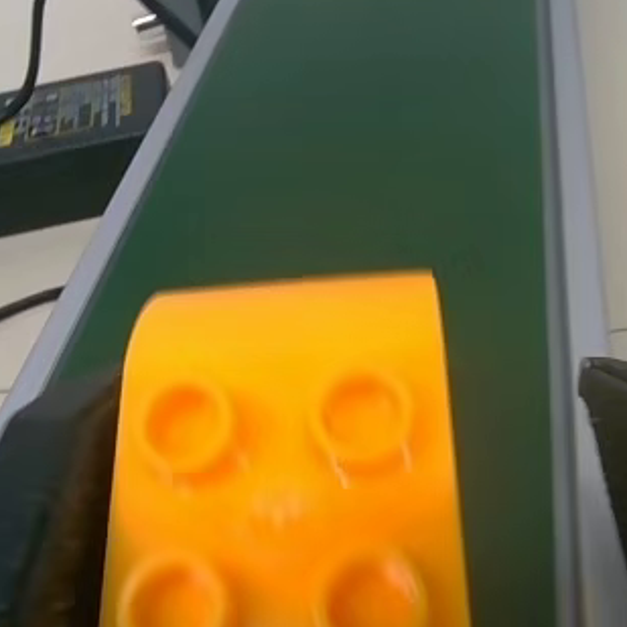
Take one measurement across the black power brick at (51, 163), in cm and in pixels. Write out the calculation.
Real size ≈ 5.2 cm
Opposite edges: (36, 92), (64, 221)
Apparent size = √((64 - 36)² + (221 - 92)²) = 132 px
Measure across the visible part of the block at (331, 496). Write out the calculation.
Real size ≈ 3.2 cm
Opposite edges: (113, 502), (456, 493)
Apparent size = √((456 - 113)² + (502 - 493)²) = 343 px
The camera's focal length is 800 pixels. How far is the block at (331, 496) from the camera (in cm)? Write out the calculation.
Depth = focal length · real size / apparent size = 800 · 3.2 / 343 = 7.5 cm
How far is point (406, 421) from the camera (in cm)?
7.6
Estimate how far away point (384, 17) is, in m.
0.213
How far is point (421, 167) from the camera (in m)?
0.166
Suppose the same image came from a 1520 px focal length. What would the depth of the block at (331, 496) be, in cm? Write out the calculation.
Depth = focal length · real size / apparent size = 1520 · 3.2 / 343 = 14.2 cm
